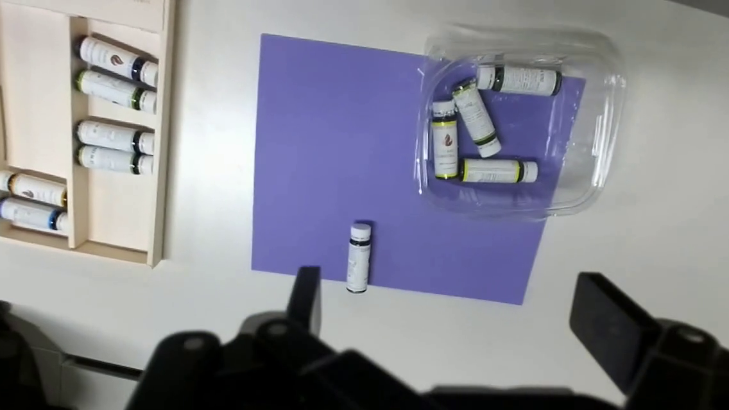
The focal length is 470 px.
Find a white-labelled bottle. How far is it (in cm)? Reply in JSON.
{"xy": [359, 260], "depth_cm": 53.2}
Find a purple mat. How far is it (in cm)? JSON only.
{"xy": [333, 141], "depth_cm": 50.3}
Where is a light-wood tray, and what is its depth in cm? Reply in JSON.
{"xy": [161, 192], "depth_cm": 51.7}
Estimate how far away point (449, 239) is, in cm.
54.0
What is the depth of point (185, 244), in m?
0.55
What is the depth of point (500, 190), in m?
0.52
